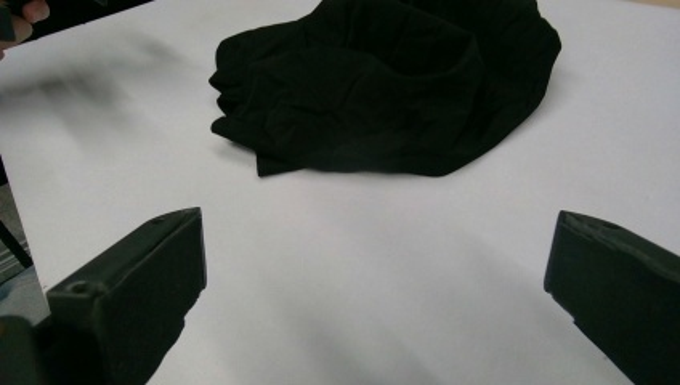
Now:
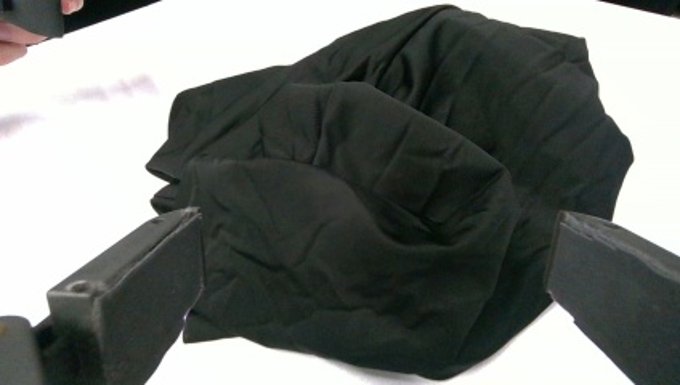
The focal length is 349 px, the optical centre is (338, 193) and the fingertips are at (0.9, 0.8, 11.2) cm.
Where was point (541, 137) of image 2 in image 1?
[498, 31]
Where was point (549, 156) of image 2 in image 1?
[505, 45]
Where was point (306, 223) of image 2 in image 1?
[344, 80]
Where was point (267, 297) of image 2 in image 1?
[318, 133]
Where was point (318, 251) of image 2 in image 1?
[353, 97]
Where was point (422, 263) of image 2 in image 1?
[423, 86]
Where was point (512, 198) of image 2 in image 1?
[479, 49]
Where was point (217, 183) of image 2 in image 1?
[277, 68]
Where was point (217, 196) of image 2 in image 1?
[277, 76]
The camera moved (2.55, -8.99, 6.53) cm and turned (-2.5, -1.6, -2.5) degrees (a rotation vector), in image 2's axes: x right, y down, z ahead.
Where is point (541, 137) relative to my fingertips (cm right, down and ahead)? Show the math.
In image 1: (498, 31)
Lens distortion: small
Without the rotation = (498, 31) rotated by (2.5, 1.6, 2.5) degrees = (521, 17)
Parallax in y = 17 - 137 = -120 px
Pixels from centre = 17 - 193 = -176 px
Depth = (focal length · move down - pixels from centre · move ahead) / parallax = (349 · (-8.99) - (-176) · 6.53) / (-120) = (-3137.51 - (-1149.28)) / (-120) = -1988.23 / (-120) = 16.6 cm
Right of the camera = (x - centre x) · depth / focal length = (541 - 338) · 16.6 / 349 = 9.7 cm
Down from the camera = (y - centre y) · depth / focal length = (137 - 193) · 16.6 / 349 = -2.7 cm
Offset = (right, down, depth) - fingertips = (9.7, -2.7, 16.6) - (0.9, 0.8, 11.2) = (8.8, -3.5, 5.4) cm
Between the fingers? no
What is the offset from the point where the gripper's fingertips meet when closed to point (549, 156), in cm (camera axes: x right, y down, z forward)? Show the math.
In image 1: (505, 45)
Lens distortion: small
Without the rotation = (505, 45) rotated by (2.5, 1.6, 2.5) degrees = (527, 32)
Parallax in y = 32 - 156 = -124 px
Pixels from centre = 32 - 193 = -161 px
Depth = (focal length · move down - pixels from centre · move ahead) / parallax = (349 · (-8.99) - (-161) · 6.53) / (-124) = (-3137.51 - (-1051.33)) / (-124) = -2086.18 / (-124) = 16.8 cm
Right of the camera = (x - centre x) · depth / focal length = (549 - 338) · 16.8 / 349 = 10.2 cm
Down from the camera = (y - centre y) · depth / focal length = (156 - 193) · 16.8 / 349 = -1.8 cm
Offset = (right, down, depth) - fingertips = (10.2, -1.8, 16.8) - (0.9, 0.8, 11.2) = (9.3, -2.6, 5.6) cm
Between the fingers? no
